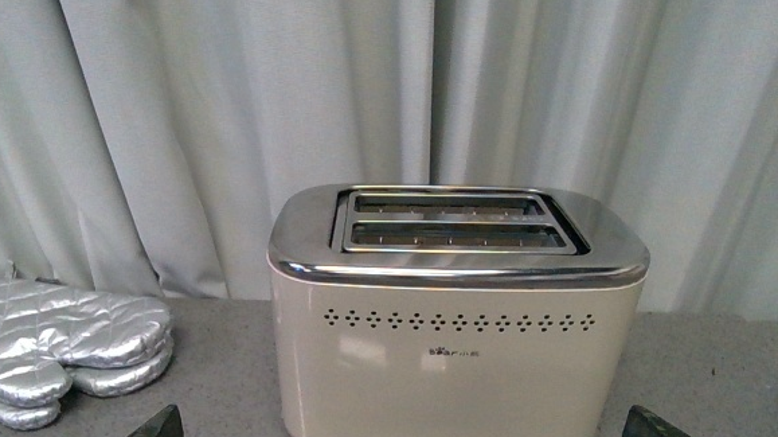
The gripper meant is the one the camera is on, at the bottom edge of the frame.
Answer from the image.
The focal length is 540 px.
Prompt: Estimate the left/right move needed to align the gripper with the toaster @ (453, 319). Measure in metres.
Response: right 0.057 m

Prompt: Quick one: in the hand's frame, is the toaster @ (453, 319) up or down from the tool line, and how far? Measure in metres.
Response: down 0.109 m

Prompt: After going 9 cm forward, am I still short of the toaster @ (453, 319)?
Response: yes

